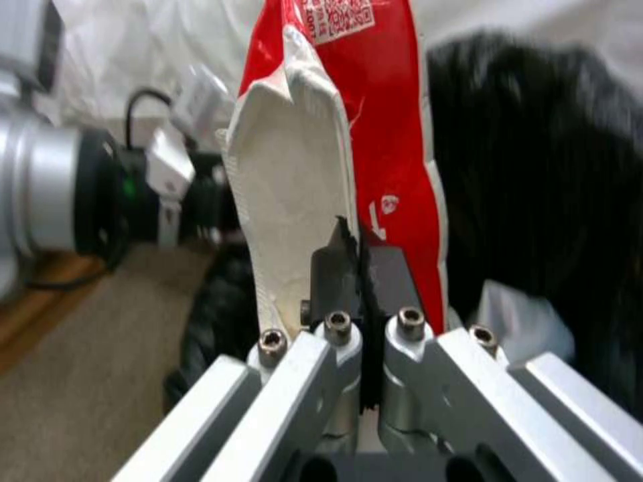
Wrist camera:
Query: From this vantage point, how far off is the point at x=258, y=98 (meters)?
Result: 0.135 meters
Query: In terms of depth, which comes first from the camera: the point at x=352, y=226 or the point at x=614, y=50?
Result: The point at x=352, y=226
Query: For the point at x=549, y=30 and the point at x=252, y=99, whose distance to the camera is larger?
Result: The point at x=549, y=30
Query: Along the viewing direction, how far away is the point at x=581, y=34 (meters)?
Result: 0.259 meters
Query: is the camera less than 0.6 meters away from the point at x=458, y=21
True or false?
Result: True
